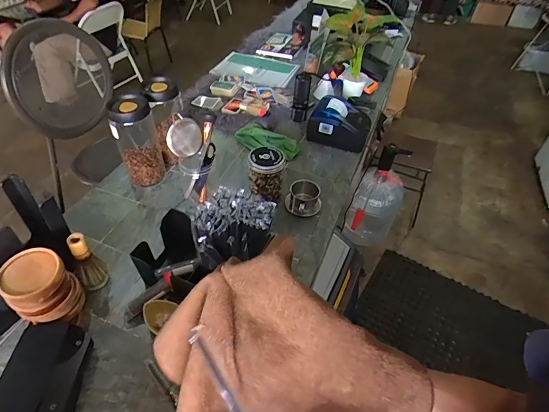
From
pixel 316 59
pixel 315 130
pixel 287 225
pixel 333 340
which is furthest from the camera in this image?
pixel 316 59

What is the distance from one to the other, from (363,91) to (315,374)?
1.251 metres

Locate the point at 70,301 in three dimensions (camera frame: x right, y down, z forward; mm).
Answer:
(-381, 177, 636)

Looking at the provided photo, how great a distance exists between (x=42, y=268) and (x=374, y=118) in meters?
1.112

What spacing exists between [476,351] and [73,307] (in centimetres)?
179.9

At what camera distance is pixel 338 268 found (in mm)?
1236

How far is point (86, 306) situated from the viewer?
0.697 m

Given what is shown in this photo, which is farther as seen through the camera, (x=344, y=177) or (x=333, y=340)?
(x=344, y=177)

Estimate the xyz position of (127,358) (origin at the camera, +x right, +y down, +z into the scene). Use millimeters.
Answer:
(-267, 277, 626)

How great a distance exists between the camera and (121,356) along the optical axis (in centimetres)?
63.0

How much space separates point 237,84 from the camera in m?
1.341

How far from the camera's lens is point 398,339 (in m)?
1.746

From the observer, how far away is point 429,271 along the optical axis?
6.827ft

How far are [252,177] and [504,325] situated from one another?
1.663 m

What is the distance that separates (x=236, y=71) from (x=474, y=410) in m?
1.399

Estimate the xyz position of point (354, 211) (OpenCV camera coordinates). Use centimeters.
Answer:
(45.3, 3.1, 206.4)

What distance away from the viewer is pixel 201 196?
35.37 inches

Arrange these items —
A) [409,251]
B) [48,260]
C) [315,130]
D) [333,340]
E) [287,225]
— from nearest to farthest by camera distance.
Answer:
[333,340] → [48,260] → [287,225] → [315,130] → [409,251]

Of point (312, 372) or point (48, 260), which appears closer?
point (312, 372)

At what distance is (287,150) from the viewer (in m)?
1.086

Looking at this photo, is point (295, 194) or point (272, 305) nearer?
point (272, 305)

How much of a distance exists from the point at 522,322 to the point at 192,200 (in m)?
1.838

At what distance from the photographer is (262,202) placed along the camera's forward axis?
628mm
